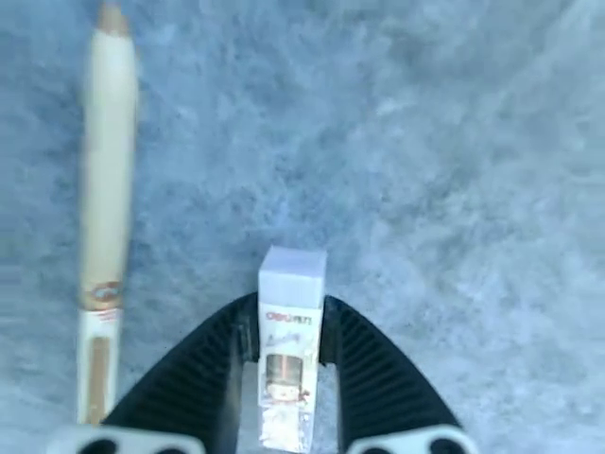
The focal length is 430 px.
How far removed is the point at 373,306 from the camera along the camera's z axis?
0.429 ft

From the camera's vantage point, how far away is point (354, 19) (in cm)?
9.7

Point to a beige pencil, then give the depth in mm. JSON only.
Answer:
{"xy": [108, 170], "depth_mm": 109}

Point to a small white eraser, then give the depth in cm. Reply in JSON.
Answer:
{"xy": [291, 284], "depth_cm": 10.8}

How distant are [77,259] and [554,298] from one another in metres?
0.14

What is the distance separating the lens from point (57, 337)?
5.46 inches

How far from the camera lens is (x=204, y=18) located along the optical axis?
97 mm

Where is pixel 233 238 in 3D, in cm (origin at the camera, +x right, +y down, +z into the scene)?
(-2.3, 0.3, 12.2)

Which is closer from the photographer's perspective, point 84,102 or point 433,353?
point 84,102

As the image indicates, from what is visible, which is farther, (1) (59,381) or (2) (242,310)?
(1) (59,381)

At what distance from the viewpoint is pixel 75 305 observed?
133 millimetres

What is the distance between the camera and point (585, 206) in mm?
116

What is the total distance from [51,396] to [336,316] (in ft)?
0.36

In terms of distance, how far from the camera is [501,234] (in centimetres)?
12.0

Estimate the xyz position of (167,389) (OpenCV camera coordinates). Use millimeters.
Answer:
(-30, 33, 87)

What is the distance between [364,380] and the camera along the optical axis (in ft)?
0.30

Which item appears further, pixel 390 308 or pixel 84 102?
pixel 390 308

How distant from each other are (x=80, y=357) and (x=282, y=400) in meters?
0.07

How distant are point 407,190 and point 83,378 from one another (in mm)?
117
